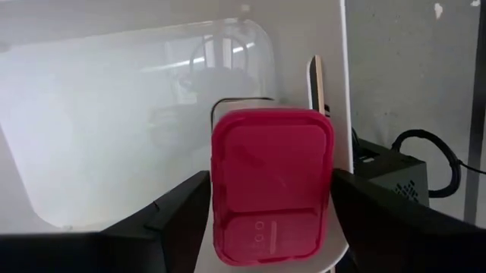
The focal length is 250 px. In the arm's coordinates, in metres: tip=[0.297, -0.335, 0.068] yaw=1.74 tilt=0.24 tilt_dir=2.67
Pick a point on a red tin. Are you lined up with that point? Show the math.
Red tin: pixel (272, 184)
Where the gripper would land: (269, 179)
Offset right in the picture ≈ -0.003 m
Offset up in the picture ≈ 0.004 m
Picture right, in the arm's axes = (cos(yaw), sin(yaw)) = (cos(1.74), sin(1.74)) = (-0.168, 0.986)
Picture up, in the arm's axes = (-sin(yaw), cos(yaw)) = (-0.986, -0.168)
Move = offset right * picture right + offset up * picture up = -0.003 * (-0.168, 0.986) + 0.004 * (-0.986, -0.168) = (-0.003, -0.004) m
Goal = tip + move = (0.297, -0.335) + (-0.003, -0.004) = (0.294, -0.339) m
Length of the move = sqrt((-0.003)^2 + (-0.004)^2) = 0.005 m
Lined up (within 0.02 m)? 0.005 < 0.02, so yes
